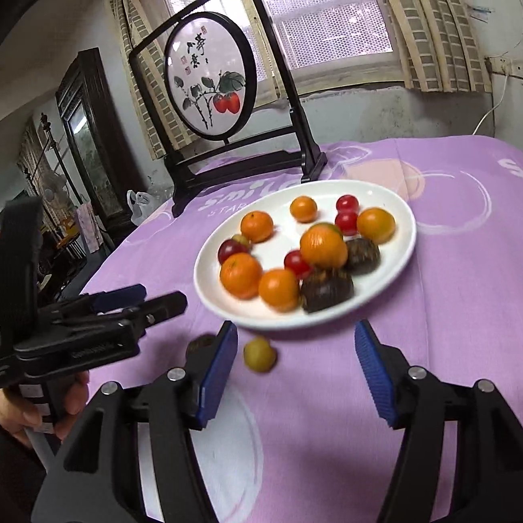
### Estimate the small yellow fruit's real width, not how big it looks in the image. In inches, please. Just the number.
1.1

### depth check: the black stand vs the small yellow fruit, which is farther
black stand

